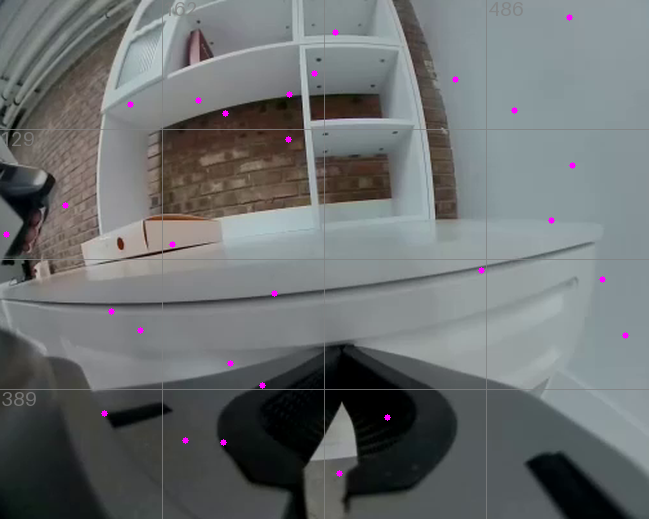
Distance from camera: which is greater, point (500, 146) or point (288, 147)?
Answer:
Point (288, 147).
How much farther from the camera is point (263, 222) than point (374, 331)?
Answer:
About 56.2 cm.
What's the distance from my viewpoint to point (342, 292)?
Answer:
About 10.4 cm.
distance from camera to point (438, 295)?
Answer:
About 10.3 cm.
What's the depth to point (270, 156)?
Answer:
About 69.4 cm.
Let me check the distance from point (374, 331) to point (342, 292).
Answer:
About 3.0 cm.
